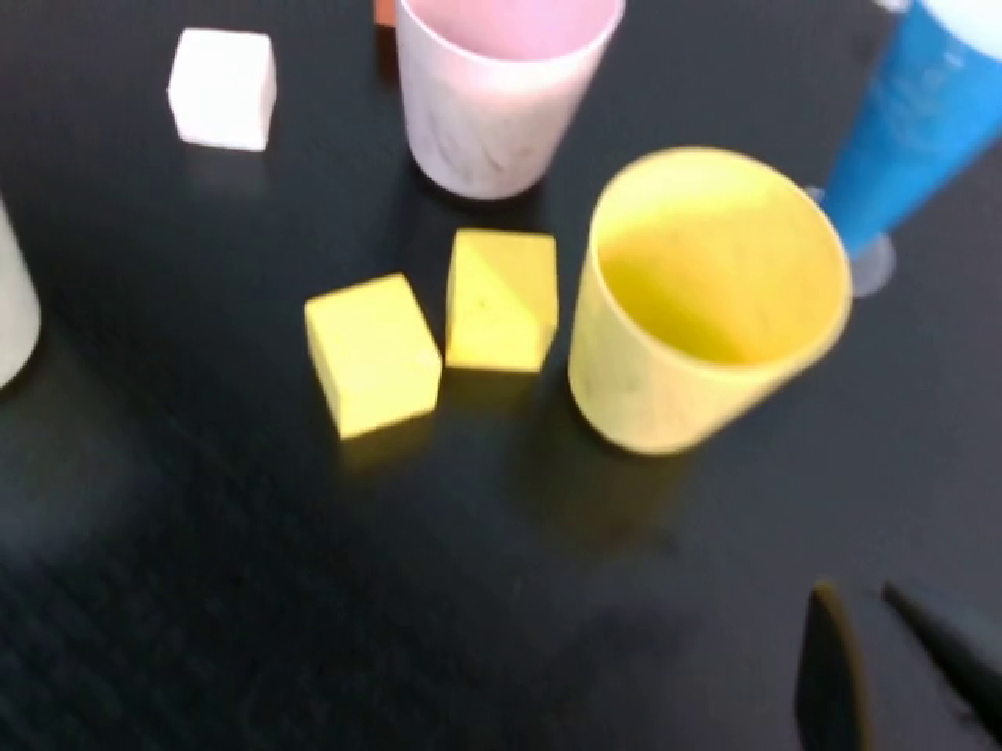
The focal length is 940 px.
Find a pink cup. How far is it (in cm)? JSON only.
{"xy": [495, 71], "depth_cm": 33.0}
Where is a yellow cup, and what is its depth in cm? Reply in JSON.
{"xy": [714, 296], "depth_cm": 36.6}
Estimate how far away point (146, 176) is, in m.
0.385
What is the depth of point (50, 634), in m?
0.298
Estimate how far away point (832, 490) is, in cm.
37.1
